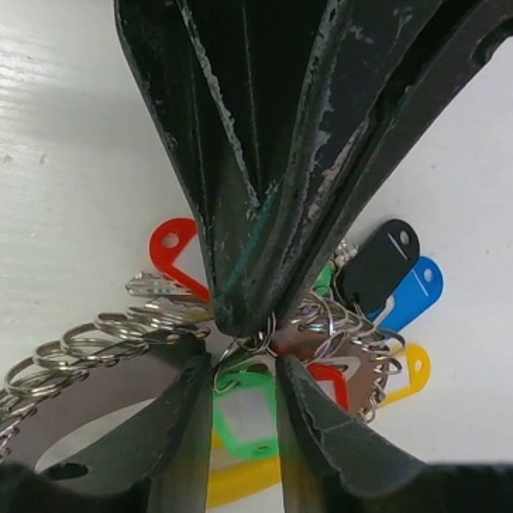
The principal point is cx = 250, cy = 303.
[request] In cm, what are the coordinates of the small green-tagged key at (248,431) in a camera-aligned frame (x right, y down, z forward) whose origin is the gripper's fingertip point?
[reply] (0.1, 3.1, 5.6)
